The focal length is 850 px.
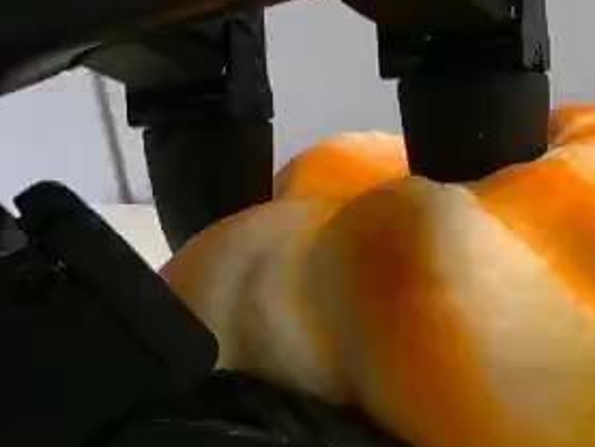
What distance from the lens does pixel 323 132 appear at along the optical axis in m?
0.467

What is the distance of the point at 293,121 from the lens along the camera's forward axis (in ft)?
1.526

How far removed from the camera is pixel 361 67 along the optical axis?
0.443m

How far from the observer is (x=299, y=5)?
16.90 inches

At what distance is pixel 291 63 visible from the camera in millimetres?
447

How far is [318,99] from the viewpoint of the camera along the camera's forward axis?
0.456 metres

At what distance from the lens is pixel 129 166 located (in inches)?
19.39

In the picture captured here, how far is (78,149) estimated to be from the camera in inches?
19.53

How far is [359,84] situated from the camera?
44.8 centimetres
